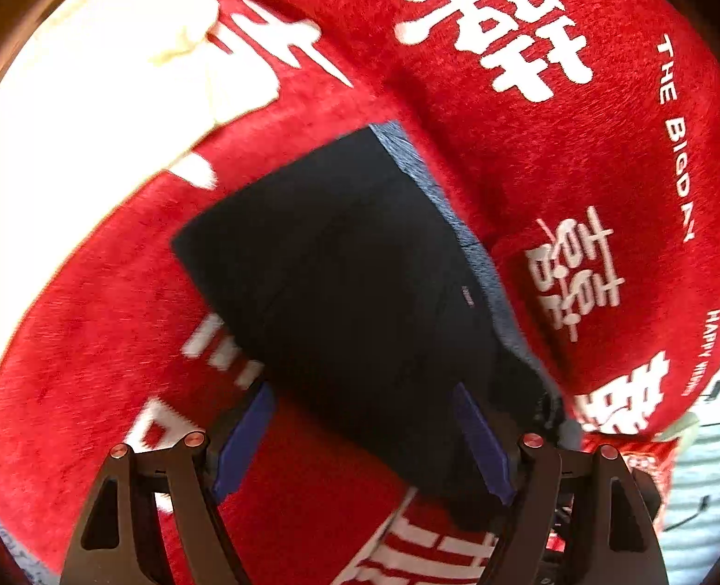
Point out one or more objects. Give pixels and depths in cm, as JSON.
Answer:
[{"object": "black pants", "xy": [352, 286], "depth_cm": 15.5}]

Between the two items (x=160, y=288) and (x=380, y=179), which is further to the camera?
(x=380, y=179)

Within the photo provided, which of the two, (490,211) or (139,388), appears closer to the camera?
(139,388)

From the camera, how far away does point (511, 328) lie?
0.982 feet

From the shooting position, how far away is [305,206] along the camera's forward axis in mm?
145

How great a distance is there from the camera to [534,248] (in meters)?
0.306

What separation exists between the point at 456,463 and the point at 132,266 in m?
0.242

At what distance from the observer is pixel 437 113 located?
0.864 feet

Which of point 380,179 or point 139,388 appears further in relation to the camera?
point 380,179

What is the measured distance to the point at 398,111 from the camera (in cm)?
26.8

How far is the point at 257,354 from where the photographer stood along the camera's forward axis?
130mm

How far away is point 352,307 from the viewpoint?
0.153 meters

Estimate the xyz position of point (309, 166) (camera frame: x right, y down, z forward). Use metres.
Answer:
(-0.029, -0.073, 0.153)

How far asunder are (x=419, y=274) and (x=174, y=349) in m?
0.154

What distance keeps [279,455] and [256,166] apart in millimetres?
156

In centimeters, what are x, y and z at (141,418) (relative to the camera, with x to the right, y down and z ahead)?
(-9.6, 5.3, 8.9)

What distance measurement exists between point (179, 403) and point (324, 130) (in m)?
0.193

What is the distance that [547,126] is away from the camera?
0.212 metres
